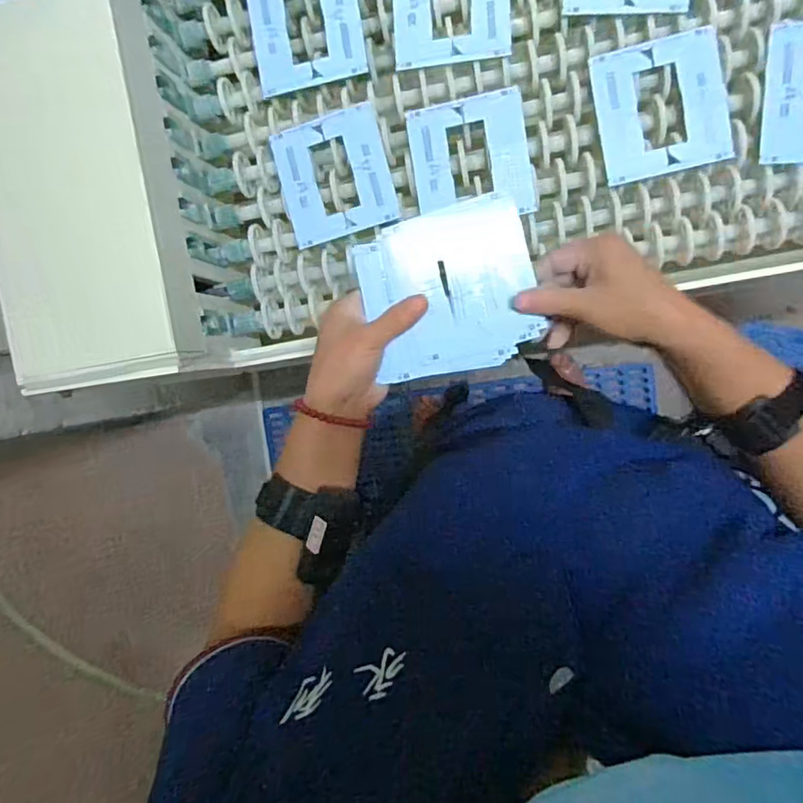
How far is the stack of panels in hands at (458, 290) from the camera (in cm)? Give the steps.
Opposite edges: (365, 314), (534, 270)
Physical size ≈ 13.5 cm
Size in the image = √((534 - 365)² + (314 - 270)²) = 175 px
Focal length ≈ 550 px
Distance from the camera = focal length · physical size / size in the image = 550 · 13.5 / 175 = 42.4 cm
